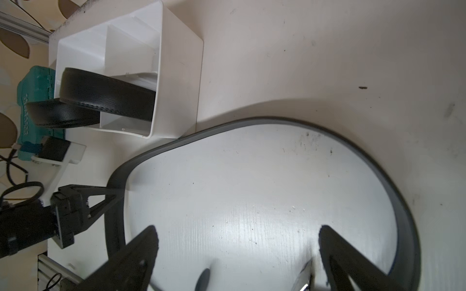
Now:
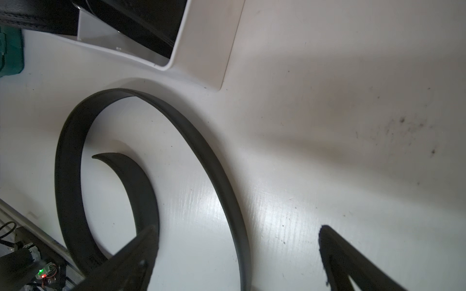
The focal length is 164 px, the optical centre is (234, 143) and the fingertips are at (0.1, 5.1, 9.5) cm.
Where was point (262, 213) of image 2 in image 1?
[237, 222]
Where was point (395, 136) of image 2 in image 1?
[306, 146]
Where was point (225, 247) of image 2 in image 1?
[217, 258]
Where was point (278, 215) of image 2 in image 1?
[247, 222]
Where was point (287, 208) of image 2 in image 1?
[252, 214]
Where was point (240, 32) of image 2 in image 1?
[201, 96]
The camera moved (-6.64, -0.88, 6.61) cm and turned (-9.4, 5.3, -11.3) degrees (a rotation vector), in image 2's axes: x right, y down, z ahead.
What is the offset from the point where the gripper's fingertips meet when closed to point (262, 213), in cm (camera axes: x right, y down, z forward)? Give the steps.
Match in image 1: (237, 222)
Lens distortion: small
With the camera's turn undone = (237, 222) rotated by (9.4, -5.3, 11.3) degrees = (210, 189)
Parallax in x = 210 − 262 = -52 px
Pixels from centre = 210 − 234 = -24 px
Depth = (focal length × move right − pixels from centre × move ahead) ÷ parallax = (164 × (-6.64) − (-24) × 6.61) ÷ (-52) = (-1088.96 − (-158.64)) ÷ (-52) = -930.32 ÷ (-52) = 17.9 cm
Right of the camera ≈ 3.1 cm
Down from the camera ≈ 7.2 cm
From the fingertips = (right, down, depth) − fingertips = (3.1, 7.2, 17.9) − (0.1, 5.1, 9.5) = (3.0, 2.1, 8.4) cm
Between the fingers? no
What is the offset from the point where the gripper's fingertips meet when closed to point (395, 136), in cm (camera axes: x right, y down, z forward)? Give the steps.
Match in image 1: (306, 146)
Lens distortion: small
With the camera's turn undone = (306, 146) rotated by (9.4, -5.3, 11.3) degrees = (290, 132)
Parallax in x = 290 − 395 = -105 px
Pixels from centre = 290 − 234 = 56 px
Depth = (focal length × move right − pixels from centre × move ahead) ÷ parallax = (164 × (-6.64) − 56 × 6.61) ÷ (-105) = (-1088.96 − 370.16) ÷ (-105) = -1459.12 ÷ (-105) = 13.9 cm
Right of the camera = (x − centre x) × depth ÷ focal length = (395 − 234) × 13.9 ÷ 164 = 13.6 cm
Down from the camera = (y − centre y) × depth ÷ focal length = (136 − 143) × 13.9 ÷ 164 = -0.6 cm
From the fingertips = (right, down, depth) − fingertips = (13.6, -0.6, 13.9) − (0.1, 5.1, 9.5) = (13.5, -5.7, 4.4) cm
Between the fingers? no
